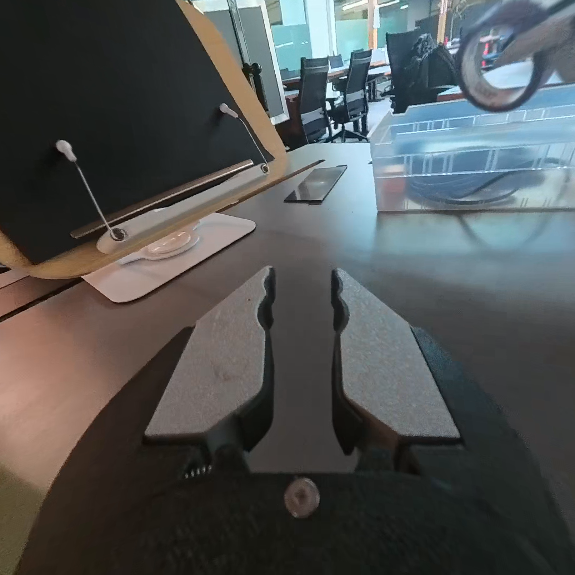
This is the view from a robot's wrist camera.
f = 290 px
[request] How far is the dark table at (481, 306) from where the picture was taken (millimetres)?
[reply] 234 millimetres
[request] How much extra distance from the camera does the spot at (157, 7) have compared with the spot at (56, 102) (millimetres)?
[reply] 78 millimetres
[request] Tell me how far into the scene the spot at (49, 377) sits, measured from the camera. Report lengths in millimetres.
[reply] 272 millimetres
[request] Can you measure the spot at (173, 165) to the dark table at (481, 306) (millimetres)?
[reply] 333 millimetres
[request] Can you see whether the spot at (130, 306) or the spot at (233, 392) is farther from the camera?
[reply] the spot at (130, 306)
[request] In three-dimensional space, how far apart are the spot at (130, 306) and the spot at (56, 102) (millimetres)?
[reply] 199 millimetres
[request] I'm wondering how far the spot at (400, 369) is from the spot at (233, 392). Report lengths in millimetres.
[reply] 45 millimetres
